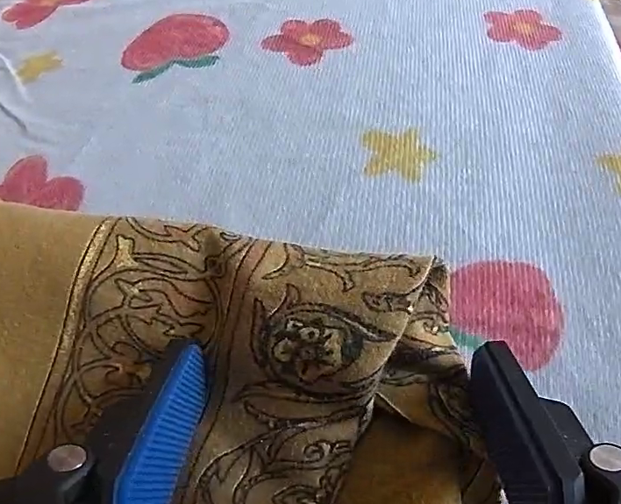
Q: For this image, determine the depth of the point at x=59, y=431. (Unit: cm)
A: ~12.1 centimetres
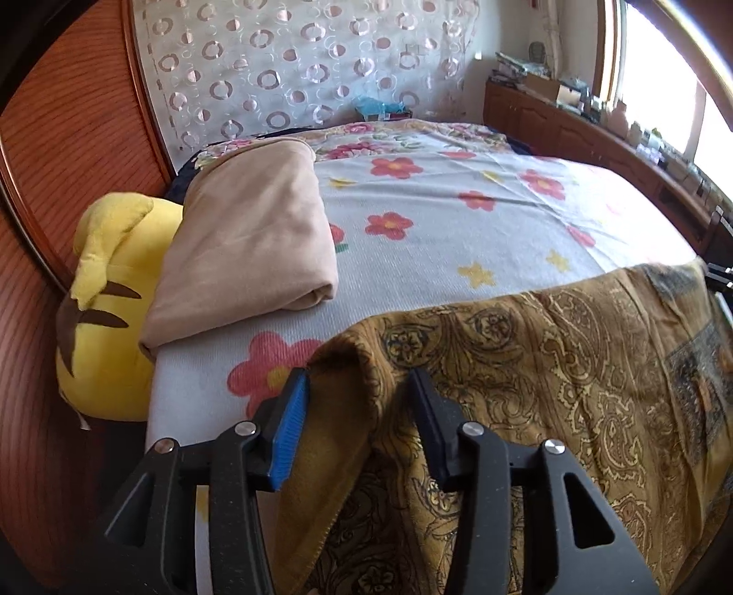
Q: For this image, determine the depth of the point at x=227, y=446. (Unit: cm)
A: ~6.6 centimetres
